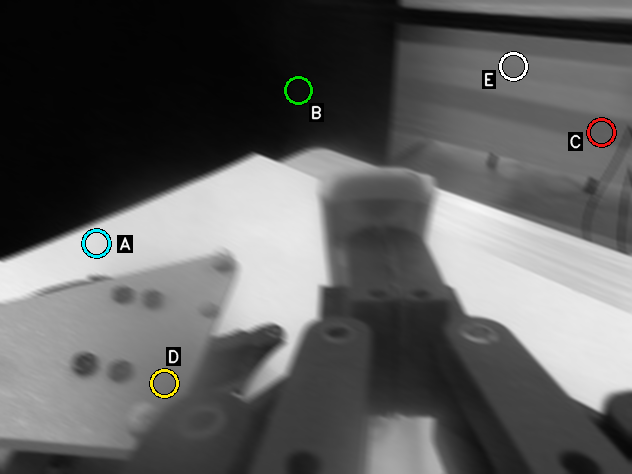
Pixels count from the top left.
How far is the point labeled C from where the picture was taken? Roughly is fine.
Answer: Measured from the camera, the point labeled C is 46 inches away.
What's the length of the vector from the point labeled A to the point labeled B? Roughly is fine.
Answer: Measured point to point, the point labeled A and the point labeled B are 27 inches apart.
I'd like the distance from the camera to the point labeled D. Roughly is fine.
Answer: The point labeled D sits 4 inches from the camera.
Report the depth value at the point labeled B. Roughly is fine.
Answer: The image puts the point labeled B at a depth of 39 inches.
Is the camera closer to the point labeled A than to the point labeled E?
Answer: yep
